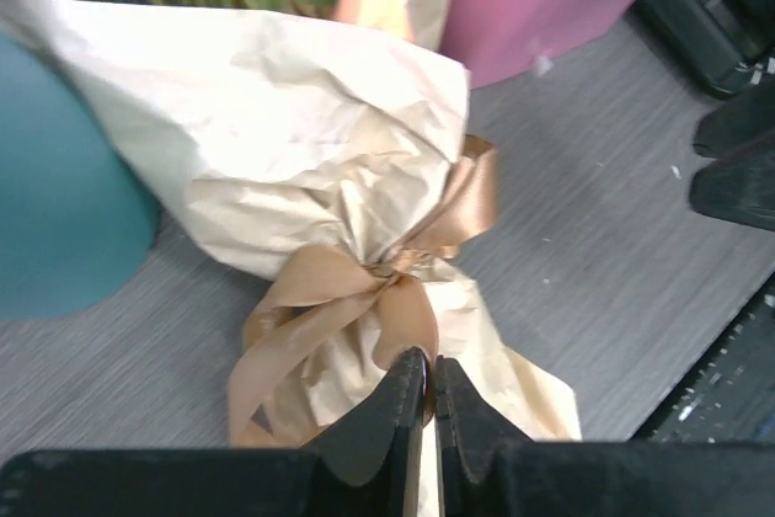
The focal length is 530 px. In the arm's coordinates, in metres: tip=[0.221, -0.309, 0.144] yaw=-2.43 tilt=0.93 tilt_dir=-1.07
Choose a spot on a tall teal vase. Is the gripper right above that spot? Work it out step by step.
Tall teal vase: pixel (35, 209)
Spot straight below the gripper: (361, 339)
Gap right in the picture ≈ -0.101 m
Gap up in the picture ≈ 0.041 m
Picture right, in the arm's axes = (cos(yaw), sin(yaw)) = (cos(-2.43), sin(-2.43)) = (-0.757, -0.653)
Picture up, in the arm's axes = (-sin(yaw), cos(yaw)) = (0.653, -0.757)
Move = gap right × picture right + gap up × picture up = -0.101 × (-0.757, -0.653) + 0.041 × (0.653, -0.757) = (0.103, 0.035) m
New position = tip + move = (0.221, -0.309) + (0.103, 0.035) = (0.324, -0.274) m
Distance to move = √(0.103² + 0.035²) = 0.109 m
Lined up (within 0.02 m)? 0.109 ≥ 0.02, so no
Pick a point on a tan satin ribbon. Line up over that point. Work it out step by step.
Tan satin ribbon: pixel (336, 286)
Spot straight below the gripper: (361, 339)
Gap right in the picture ≈ -0.017 m
Gap up in the picture ≈ 0.024 m
Picture right, in the arm's axes = (cos(yaw), sin(yaw)) = (cos(-2.43), sin(-2.43)) = (-0.757, -0.653)
Picture up, in the arm's axes = (-sin(yaw), cos(yaw)) = (0.653, -0.757)
Move = gap right × picture right + gap up × picture up = -0.017 × (-0.757, -0.653) + 0.024 × (0.653, -0.757) = (0.029, -0.007) m
New position = tip + move = (0.221, -0.309) + (0.029, -0.007) = (0.250, -0.316) m
Distance to move = √(0.029² + (-0.007)²) = 0.030 m
Lined up to begin with (within 0.02 m)? 0.030 ≥ 0.02, so no
